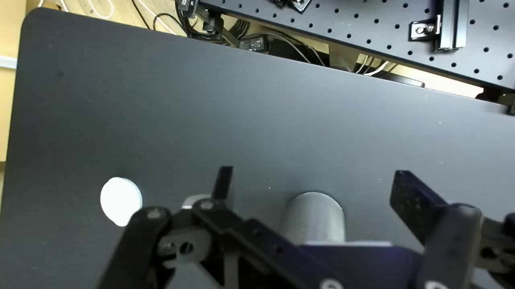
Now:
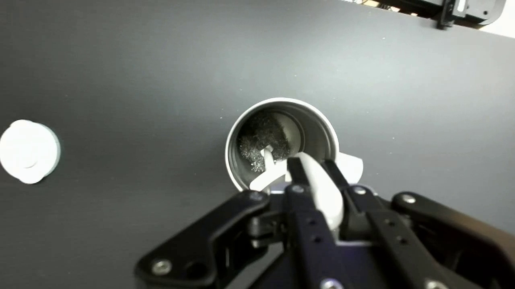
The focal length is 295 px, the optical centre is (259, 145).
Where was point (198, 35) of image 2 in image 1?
[253, 113]
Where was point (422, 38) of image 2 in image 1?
[487, 123]
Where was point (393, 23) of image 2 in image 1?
[454, 106]
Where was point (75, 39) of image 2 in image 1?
[153, 113]
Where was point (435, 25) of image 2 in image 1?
[504, 111]
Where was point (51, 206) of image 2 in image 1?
hidden
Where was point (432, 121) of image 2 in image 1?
[492, 212]
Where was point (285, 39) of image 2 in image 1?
[334, 119]
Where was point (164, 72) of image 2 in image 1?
[223, 144]
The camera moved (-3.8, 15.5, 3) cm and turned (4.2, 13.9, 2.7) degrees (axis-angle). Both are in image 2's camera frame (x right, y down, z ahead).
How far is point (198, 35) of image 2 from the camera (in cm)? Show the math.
Match in image 1: (253, 113)
Lens distortion: small
With the camera's turn undone = (253, 113) rotated by (-4.2, -13.9, -2.7) degrees = (179, 136)
Disparity in y = 136 - 35 = 101 px
Pixels from centre = 136 - 145 = -9 px
Depth = (focal length * move down - pixels from centre * move ahead) / disparity = (295 * 15.5 - (-9) * 3) / 101 = (4572.5 - (-27)) / 101 = 4599.5 / 101 = 45.5 cm
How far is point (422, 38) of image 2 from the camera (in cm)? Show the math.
Match in image 1: (487, 123)
Lens distortion: small
With the camera's turn undone = (487, 123) rotated by (-4.2, -13.9, -2.7) degrees = (388, 139)
Disparity in y = 139 - 38 = 101 px
Pixels from centre = 139 - 145 = -6 px
Depth = (focal length * move down - pixels from centre * move ahead) / disparity = (295 * 15.5 - (-6) * 3) / 101 = (4572.5 - (-18)) / 101 = 4590.5 / 101 = 45.5 cm
